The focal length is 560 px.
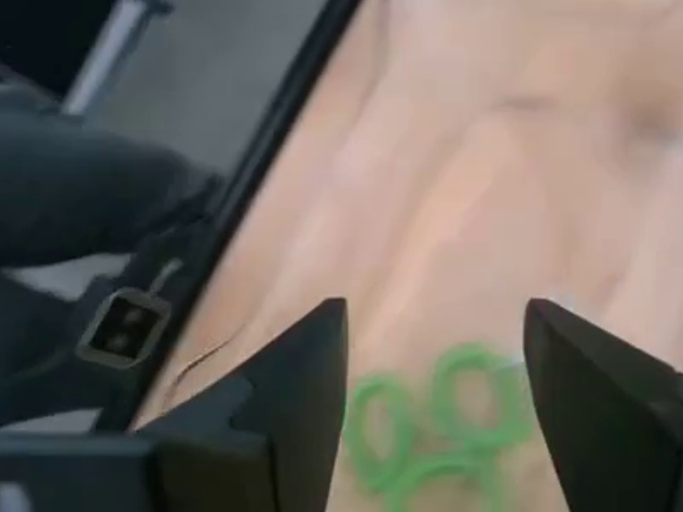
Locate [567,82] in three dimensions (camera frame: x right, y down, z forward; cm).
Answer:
(12.7, -9.7, 30.0)

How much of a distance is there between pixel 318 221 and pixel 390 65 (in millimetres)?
115

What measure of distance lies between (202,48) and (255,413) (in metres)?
1.884

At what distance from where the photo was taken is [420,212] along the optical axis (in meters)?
0.318

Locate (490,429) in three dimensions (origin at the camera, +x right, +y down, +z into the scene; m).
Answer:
(0.072, 0.083, 0.261)

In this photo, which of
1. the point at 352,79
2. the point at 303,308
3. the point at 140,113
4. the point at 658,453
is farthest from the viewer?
the point at 140,113

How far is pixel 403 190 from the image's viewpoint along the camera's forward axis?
32.9cm

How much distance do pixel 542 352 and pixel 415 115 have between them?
10.60 inches

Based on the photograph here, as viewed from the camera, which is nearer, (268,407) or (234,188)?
(268,407)

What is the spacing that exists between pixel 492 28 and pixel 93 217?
0.946 ft

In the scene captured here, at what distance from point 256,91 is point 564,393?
1593 mm

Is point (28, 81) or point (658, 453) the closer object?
point (658, 453)

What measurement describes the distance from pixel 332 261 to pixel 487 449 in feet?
0.455

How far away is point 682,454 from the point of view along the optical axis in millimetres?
58

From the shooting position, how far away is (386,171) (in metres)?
0.338

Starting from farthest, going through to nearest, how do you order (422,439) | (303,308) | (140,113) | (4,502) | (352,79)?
1. (140,113)
2. (352,79)
3. (303,308)
4. (422,439)
5. (4,502)

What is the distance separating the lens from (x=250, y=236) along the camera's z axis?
14.72 inches

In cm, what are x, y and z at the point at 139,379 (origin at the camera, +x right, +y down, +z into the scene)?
(-12.9, 7.9, 36.5)

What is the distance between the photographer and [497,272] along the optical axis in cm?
28.5

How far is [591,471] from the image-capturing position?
0.256 ft

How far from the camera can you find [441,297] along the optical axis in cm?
29.5

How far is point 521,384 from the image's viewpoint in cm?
26.0
